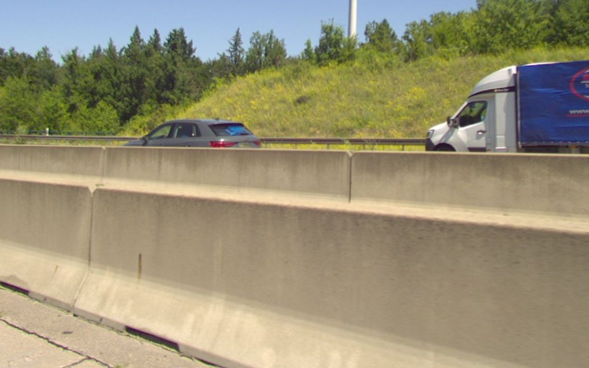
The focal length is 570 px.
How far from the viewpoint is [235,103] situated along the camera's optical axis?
134ft

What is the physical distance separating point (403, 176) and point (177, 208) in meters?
4.29

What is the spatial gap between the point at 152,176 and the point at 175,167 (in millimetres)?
647

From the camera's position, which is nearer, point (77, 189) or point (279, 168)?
point (279, 168)

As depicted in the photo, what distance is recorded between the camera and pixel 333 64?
41.4 meters

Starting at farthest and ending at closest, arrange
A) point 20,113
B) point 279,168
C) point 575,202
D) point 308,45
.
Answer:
point 20,113 > point 308,45 > point 279,168 > point 575,202

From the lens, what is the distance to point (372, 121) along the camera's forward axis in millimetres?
31757

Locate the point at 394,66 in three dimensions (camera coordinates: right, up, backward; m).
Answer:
(6.44, 7.37, -36.45)

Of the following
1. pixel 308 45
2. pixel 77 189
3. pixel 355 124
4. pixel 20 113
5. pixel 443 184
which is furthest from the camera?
pixel 20 113

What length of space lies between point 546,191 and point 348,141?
5.65m

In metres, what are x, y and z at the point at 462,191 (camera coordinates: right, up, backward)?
(1.98, -0.09, -6.88)

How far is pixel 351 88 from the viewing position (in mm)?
36411

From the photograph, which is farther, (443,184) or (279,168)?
(279,168)

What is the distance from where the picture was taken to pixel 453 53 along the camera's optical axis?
35119 millimetres

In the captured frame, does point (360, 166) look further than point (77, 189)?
No

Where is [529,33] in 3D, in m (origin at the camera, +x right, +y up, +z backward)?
(13.80, 8.62, -33.44)

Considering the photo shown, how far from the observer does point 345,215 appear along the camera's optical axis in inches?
307

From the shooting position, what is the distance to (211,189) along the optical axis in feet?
31.1

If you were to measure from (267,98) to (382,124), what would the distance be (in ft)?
35.8

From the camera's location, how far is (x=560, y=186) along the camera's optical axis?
6.22m

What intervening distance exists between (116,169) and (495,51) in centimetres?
2868

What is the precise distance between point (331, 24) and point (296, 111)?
387 inches

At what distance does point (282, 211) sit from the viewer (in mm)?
8392
